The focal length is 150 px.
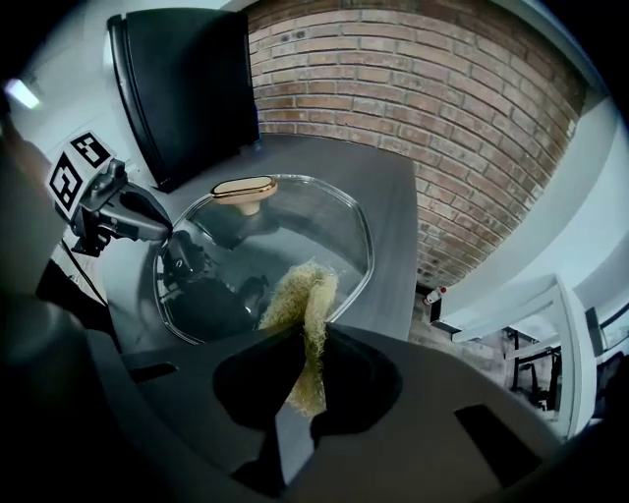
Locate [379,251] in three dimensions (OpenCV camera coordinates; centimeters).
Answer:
(8.3, 0.4, 17.8)

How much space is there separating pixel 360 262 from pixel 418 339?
0.968m

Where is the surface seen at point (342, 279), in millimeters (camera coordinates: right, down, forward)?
(31, 34, 153)

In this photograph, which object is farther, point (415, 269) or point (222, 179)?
point (222, 179)

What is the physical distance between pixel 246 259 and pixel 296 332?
0.360 ft

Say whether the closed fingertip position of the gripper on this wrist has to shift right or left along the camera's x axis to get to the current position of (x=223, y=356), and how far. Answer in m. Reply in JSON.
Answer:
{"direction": "left", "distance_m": 0.033}

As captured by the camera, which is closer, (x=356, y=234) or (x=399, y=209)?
(x=356, y=234)

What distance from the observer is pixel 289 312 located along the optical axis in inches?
4.43

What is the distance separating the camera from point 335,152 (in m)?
0.417

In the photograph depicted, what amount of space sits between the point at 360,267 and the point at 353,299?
3.9cm

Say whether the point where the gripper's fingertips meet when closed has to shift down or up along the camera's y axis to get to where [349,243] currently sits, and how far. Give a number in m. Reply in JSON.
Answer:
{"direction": "up", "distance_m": 0.059}

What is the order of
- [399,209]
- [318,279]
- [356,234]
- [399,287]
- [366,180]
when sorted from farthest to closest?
[366,180], [399,209], [356,234], [399,287], [318,279]

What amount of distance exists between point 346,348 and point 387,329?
0.072 m

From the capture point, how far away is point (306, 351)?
9.7cm

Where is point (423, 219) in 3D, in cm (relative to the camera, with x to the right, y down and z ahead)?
(50.3, -13.0, 58.7)

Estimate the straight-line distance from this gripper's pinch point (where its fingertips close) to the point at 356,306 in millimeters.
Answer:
56

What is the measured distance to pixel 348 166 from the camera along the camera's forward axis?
1.129 feet

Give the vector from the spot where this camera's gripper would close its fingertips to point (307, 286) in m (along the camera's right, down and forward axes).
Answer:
(0.002, -0.021, 0.013)

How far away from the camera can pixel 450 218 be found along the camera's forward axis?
51.1 centimetres

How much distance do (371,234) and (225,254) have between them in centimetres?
19.4

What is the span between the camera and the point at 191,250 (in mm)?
172

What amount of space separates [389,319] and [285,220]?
0.585 ft

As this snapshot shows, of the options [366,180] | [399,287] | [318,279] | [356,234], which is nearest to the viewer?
[318,279]

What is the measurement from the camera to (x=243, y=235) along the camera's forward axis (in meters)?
0.191

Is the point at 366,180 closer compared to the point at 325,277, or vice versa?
the point at 325,277

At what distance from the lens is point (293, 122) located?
54.6 centimetres

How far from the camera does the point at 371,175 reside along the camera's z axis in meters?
0.318
